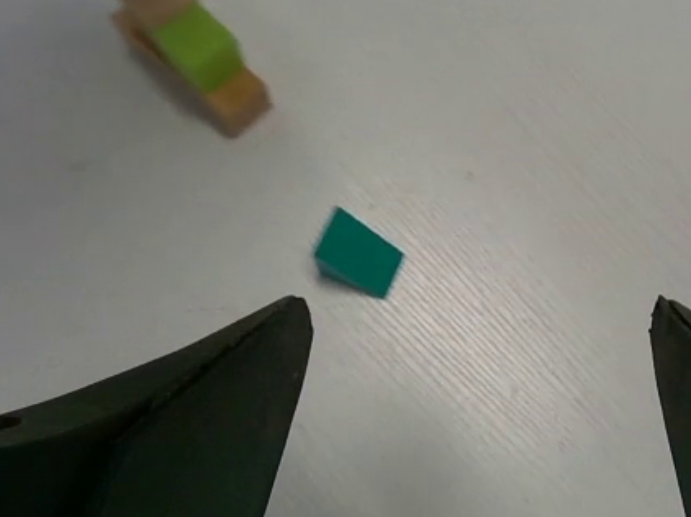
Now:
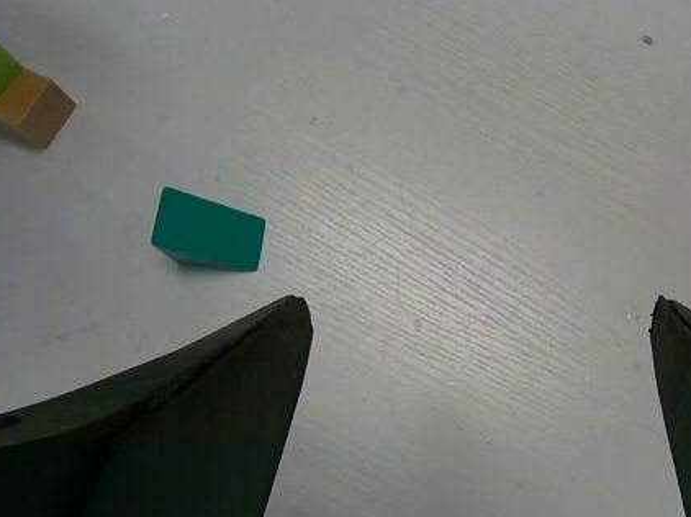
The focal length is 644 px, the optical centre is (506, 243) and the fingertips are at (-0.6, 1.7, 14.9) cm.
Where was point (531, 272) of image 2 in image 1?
[630, 374]
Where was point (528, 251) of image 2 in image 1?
[631, 351]
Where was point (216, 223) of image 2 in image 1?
[366, 248]
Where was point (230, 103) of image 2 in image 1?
[401, 141]
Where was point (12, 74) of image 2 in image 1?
[235, 70]
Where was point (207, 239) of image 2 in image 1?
[355, 261]
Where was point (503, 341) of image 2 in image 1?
[586, 429]
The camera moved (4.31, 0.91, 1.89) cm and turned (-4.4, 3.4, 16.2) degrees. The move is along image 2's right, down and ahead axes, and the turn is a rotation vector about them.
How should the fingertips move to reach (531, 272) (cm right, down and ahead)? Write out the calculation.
In image 1: (630, 374)
Lens distortion: small
Without the rotation = (630, 374) rotated by (4.4, -3.4, -16.2) degrees = (614, 289)
Disparity in x = 614 − 531 = 83 px
Pixels from centre = 614 − 506 = 108 px
Depth = (focal length × move right − pixels from centre × move ahead) / disparity = (644 × 4.31 − 108 × 1.89) / 83 = (2775.64 − 204.12) / 83 = 2571.52 / 83 = 31.0 cm
Right of the camera = (x − centre x) × depth / focal length = (531 − 506) × 31.0 / 644 = 1.2 cm
Down from the camera = (y − centre y) × depth / focal length = (272 − 243) × 31.0 / 644 = 1.4 cm
Offset = (right, down, depth) − fingertips = (1.2, 1.4, 31.0) − (-0.6, 1.7, 14.9) = (1.8, -0.3, 16.1) cm
Between the fingers? no
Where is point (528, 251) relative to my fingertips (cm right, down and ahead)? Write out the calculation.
In image 1: (631, 351)
Lens distortion: small
Without the rotation = (631, 351) rotated by (4.4, -3.4, -16.2) degrees = (609, 267)
Disparity in x = 609 − 528 = 81 px
Pixels from centre = 609 − 506 = 103 px
Depth = (focal length × move right − pixels from centre × move ahead) / disparity = (644 × 4.31 − 103 × 1.89) / 81 = (2775.64 − 194.67) / 81 = 2580.97 / 81 = 31.9 cm
Right of the camera = (x − centre x) × depth / focal length = (528 − 506) × 31.9 / 644 = 1.1 cm
Down from the camera = (y − centre y) × depth / focal length = (251 − 243) × 31.9 / 644 = 0.4 cm
Offset = (right, down, depth) − fingertips = (1.1, 0.4, 31.9) − (-0.6, 1.7, 14.9) = (1.7, -1.3, 17.0) cm
Between the fingers? no
